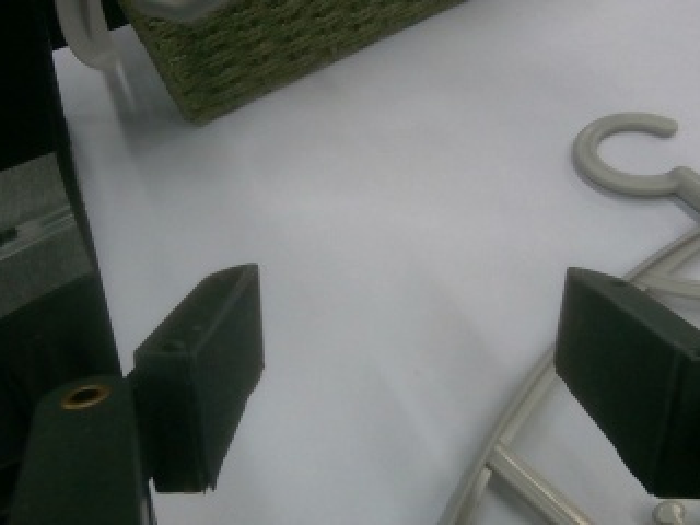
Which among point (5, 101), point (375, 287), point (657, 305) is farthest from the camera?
point (5, 101)

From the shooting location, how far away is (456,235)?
0.794 ft

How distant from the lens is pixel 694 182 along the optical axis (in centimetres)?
22.1

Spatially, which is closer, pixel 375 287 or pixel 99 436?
pixel 99 436

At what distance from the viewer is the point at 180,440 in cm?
7.3

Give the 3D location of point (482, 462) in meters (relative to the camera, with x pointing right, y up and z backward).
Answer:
(0.049, -0.074, -0.173)

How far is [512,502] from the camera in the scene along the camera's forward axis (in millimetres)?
169

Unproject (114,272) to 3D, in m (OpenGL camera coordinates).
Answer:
(-0.131, -0.005, -0.269)

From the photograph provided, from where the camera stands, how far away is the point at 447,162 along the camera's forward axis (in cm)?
27.2

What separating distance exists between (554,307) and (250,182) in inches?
7.33

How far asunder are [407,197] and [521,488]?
6.05 inches

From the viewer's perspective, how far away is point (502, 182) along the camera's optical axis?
25.6 centimetres

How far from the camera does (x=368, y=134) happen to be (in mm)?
298

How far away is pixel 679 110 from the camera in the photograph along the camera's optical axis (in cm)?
26.4

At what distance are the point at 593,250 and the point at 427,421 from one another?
114 mm

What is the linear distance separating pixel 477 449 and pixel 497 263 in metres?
0.088

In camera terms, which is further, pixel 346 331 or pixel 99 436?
pixel 346 331

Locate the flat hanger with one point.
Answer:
(690, 252)
